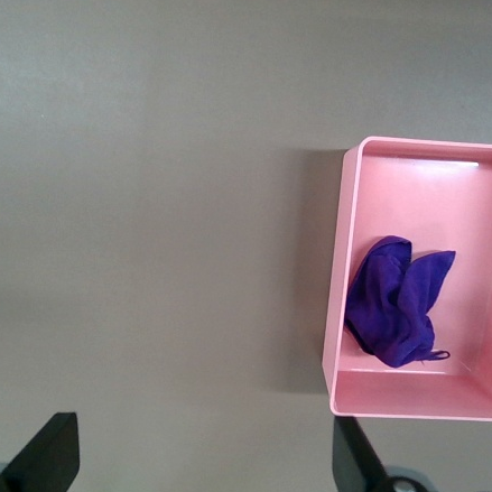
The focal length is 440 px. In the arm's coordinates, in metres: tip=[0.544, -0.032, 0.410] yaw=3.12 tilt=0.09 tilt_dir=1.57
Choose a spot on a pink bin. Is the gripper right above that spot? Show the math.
Pink bin: at (337, 277)
Spot straight below the gripper: (227, 248)
Gap right in the image ~ 0.135 m
Gap up in the image ~ -0.029 m
Image right, in the arm's axes = (cos(yaw), sin(yaw)) = (cos(3.12), sin(3.12)) = (-1.000, 0.022)
Image up, in the arm's axes = (-sin(yaw), cos(yaw)) = (-0.022, -1.000)
Move = gap right * image right + gap up * image up = 0.135 * (-1.000, 0.022) + (-0.029) * (-0.022, -1.000) = (-0.134, 0.032) m
Target = tip + move = (0.544, -0.032) + (-0.134, 0.032) = (0.410, 0.000) m
Length of the move = sqrt((-0.134)**2 + 0.032**2) = 0.138 m
Lined up (within 0.02 m)? 0.138 >= 0.02, so no
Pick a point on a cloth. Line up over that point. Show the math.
Cloth: at (393, 300)
Spot straight below the gripper: (227, 248)
Gap right in the image ~ 0.207 m
Gap up in the image ~ -0.061 m
Image right, in the arm's axes = (cos(yaw), sin(yaw)) = (cos(3.12), sin(3.12)) = (-1.000, 0.022)
Image up, in the arm's axes = (-sin(yaw), cos(yaw)) = (-0.022, -1.000)
Move = gap right * image right + gap up * image up = 0.207 * (-1.000, 0.022) + (-0.061) * (-0.022, -1.000) = (-0.206, 0.066) m
Target = tip + move = (0.544, -0.032) + (-0.206, 0.066) = (0.338, 0.034) m
Length of the move = sqrt((-0.206)**2 + 0.066**2) = 0.216 m
Lined up to begin with (within 0.02 m)? 0.216 >= 0.02, so no
